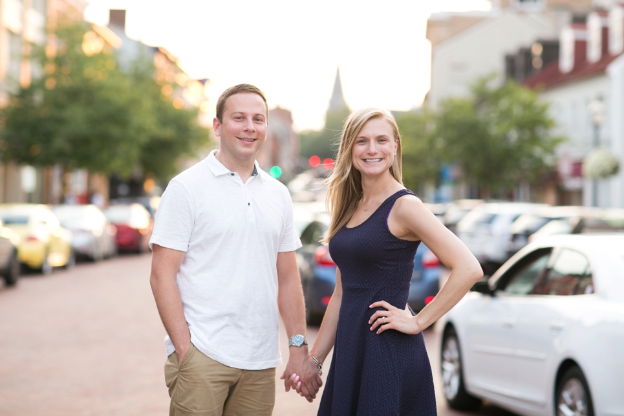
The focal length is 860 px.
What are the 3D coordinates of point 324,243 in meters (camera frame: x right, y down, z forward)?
(0.06, 0.16, 3.94)

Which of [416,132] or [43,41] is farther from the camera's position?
[416,132]

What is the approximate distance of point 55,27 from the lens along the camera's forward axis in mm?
33585

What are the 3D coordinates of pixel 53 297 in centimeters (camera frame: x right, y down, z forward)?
(-469, 163, 1553)

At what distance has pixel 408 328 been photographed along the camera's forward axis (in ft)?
11.2

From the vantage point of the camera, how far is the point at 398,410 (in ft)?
11.1

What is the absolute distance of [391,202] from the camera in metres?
3.53

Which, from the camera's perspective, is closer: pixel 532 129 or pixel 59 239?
pixel 59 239

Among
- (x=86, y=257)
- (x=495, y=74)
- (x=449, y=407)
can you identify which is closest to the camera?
(x=449, y=407)

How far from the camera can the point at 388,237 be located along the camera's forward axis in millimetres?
3460

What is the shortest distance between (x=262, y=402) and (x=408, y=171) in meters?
57.8

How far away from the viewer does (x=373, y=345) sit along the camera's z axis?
3.46 m

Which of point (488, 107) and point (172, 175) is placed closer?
point (488, 107)

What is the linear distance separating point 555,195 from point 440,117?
23.6 ft

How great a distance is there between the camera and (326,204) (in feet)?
12.9

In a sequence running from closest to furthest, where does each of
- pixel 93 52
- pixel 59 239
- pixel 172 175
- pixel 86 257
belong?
pixel 59 239, pixel 86 257, pixel 93 52, pixel 172 175

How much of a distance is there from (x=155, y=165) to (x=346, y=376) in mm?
46959

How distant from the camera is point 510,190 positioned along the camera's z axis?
40.4 meters

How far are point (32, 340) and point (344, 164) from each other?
788 centimetres

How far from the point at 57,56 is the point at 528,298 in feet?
98.5

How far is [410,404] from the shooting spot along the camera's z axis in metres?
3.44

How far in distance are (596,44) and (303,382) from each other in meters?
38.8

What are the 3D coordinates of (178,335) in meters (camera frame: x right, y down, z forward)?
(-0.54, 0.52, 3.47)
